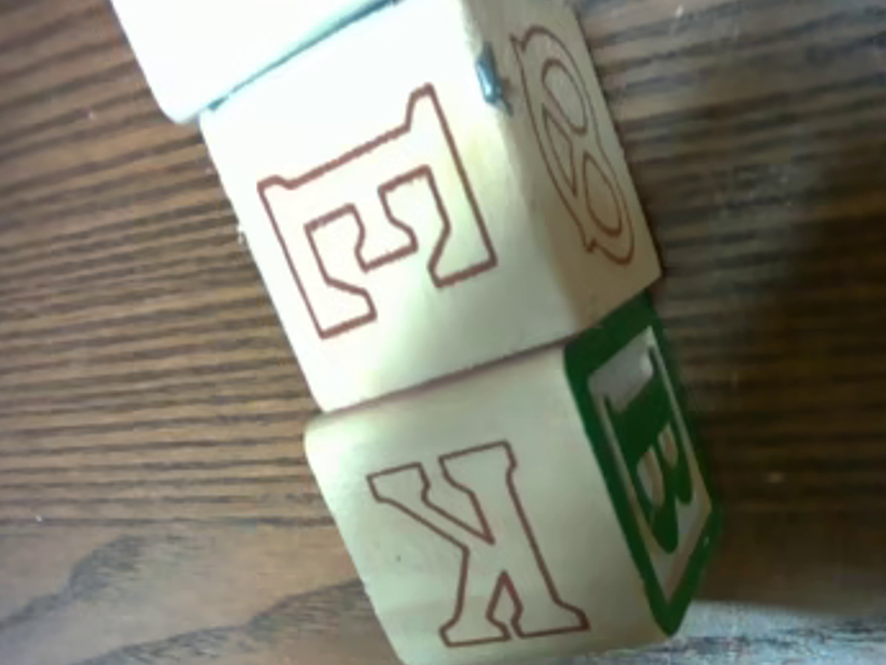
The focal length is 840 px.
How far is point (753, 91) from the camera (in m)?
0.09
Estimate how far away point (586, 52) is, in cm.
8.9
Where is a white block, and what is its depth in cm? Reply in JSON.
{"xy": [422, 155], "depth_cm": 7.1}
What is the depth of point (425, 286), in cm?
7.5
